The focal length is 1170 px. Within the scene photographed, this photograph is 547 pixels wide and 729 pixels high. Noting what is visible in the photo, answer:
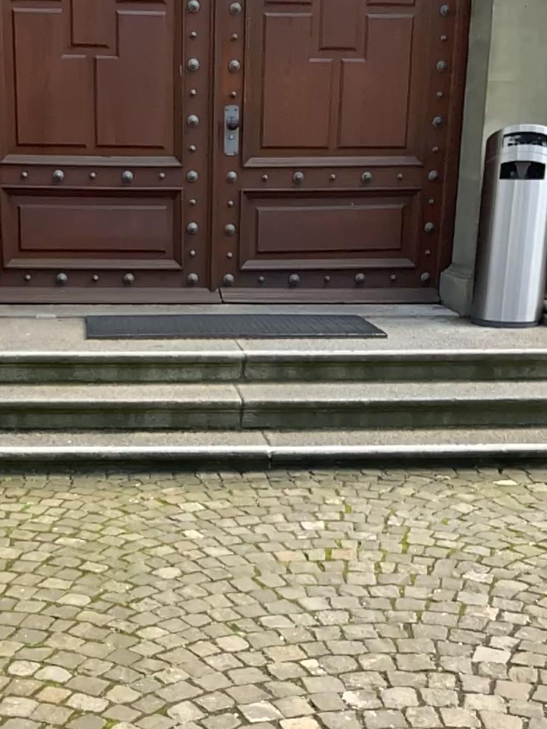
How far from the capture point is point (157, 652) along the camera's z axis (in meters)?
3.09

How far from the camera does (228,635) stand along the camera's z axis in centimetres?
321

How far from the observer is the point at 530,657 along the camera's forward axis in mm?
3098

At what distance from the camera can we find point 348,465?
475 centimetres

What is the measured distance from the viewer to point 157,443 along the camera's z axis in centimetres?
476

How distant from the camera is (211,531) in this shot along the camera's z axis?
4022mm

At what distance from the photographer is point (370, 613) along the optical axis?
3376mm
